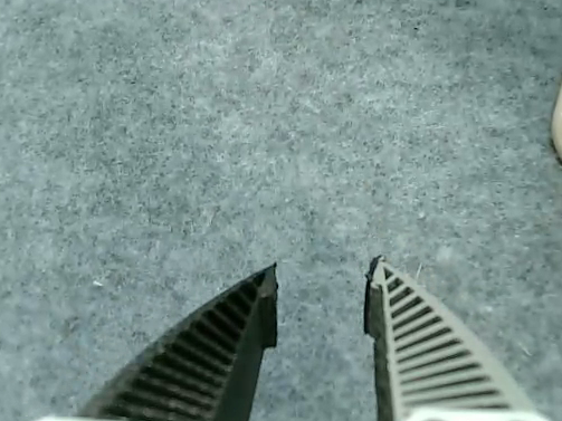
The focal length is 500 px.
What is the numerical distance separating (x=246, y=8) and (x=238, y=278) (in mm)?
96

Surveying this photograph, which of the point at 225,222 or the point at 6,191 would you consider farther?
the point at 6,191

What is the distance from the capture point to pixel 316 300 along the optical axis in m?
0.15

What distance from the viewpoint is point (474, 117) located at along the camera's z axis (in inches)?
5.91

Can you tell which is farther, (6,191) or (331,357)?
(6,191)

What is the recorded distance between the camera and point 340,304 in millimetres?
144

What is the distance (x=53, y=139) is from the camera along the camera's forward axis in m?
0.18

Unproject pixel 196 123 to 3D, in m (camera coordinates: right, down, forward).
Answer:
(-0.029, -0.029, 0.171)

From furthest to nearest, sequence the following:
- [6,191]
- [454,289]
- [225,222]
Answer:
1. [6,191]
2. [225,222]
3. [454,289]

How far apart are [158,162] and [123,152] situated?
0.01 metres

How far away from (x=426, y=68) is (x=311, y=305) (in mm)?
82

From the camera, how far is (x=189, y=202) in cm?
16.4

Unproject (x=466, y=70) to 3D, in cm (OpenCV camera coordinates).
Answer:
(5.8, -4.3, 15.4)

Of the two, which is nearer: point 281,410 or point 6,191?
point 281,410

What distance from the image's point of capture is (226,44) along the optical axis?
177 mm

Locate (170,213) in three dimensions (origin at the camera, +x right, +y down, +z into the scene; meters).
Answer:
(-0.036, 0.001, 0.164)

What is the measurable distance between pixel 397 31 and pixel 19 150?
0.452 ft

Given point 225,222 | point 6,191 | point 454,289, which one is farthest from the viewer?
point 6,191

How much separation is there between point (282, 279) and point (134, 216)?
0.05m

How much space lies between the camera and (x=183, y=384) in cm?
9.0

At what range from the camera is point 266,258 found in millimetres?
153

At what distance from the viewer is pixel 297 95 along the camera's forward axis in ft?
0.54

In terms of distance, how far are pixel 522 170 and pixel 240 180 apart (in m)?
0.09
